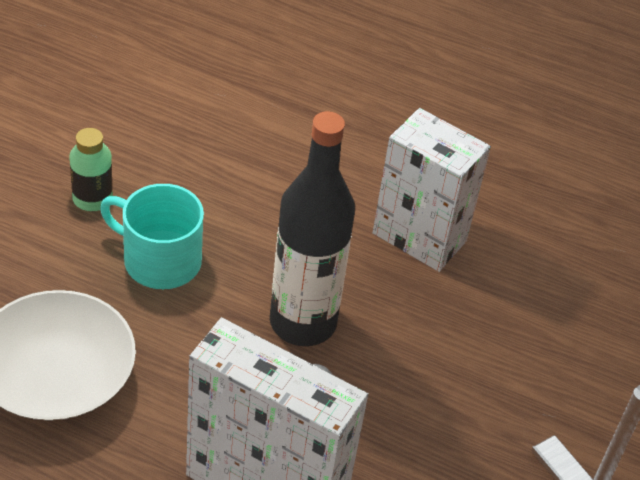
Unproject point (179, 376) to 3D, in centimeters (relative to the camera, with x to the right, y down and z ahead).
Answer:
(-15.0, 14.5, 142.0)

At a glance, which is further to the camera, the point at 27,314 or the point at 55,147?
the point at 55,147

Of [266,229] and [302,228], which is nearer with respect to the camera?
[302,228]

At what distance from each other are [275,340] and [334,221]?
7.92 inches

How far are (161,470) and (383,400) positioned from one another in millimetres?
249

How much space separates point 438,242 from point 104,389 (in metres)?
0.412

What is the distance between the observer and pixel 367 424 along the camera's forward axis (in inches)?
55.13

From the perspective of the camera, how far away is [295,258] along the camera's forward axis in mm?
1359

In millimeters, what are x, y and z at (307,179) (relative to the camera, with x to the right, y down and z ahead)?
(-12, -59, 1305)

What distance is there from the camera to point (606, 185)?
5.482 ft

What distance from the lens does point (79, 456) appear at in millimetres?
1344

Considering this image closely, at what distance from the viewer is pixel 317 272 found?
1.368 meters

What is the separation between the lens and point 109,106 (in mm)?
1686

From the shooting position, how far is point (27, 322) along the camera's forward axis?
1.427 meters

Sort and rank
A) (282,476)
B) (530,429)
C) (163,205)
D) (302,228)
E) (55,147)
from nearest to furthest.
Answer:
(282,476) < (302,228) < (530,429) < (163,205) < (55,147)

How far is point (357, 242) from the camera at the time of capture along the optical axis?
1.570m

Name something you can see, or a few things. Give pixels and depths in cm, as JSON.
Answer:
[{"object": "bottle", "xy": [313, 242], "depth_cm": 133.3}, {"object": "mug", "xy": [163, 223], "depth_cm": 154.1}]

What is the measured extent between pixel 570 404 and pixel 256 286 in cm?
37.2
